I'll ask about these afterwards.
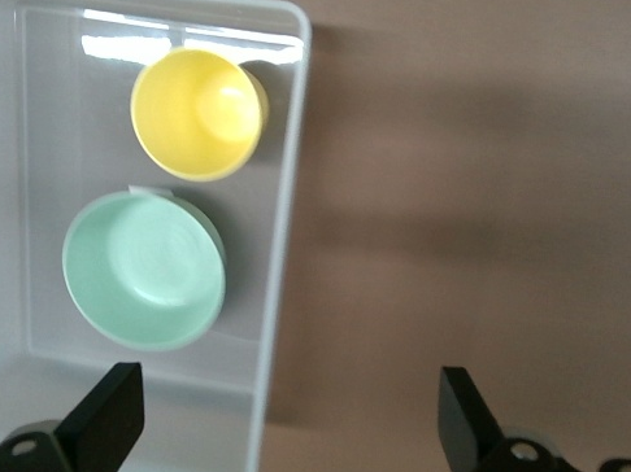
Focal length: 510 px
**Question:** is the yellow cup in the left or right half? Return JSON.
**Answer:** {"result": "left"}

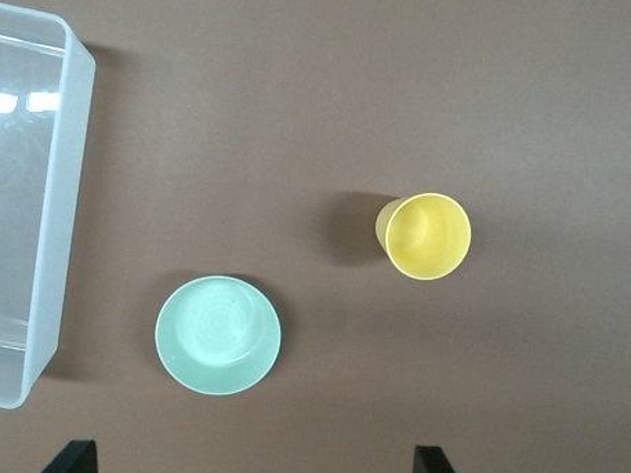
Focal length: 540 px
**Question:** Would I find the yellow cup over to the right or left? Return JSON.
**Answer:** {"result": "right"}

